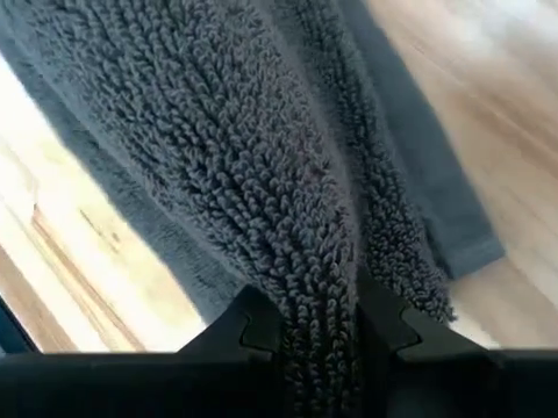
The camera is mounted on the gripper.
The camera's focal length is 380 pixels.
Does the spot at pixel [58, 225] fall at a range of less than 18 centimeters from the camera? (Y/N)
N

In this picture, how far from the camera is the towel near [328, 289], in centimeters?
Looks like 7.6 centimeters.

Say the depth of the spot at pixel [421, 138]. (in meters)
Roughly 0.123 meters from the viewpoint.

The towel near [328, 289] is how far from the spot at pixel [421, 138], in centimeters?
I get 7.1 centimeters.

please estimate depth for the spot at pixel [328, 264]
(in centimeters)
About 7.8 centimeters from the camera.

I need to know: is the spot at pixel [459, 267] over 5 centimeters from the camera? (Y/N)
Y

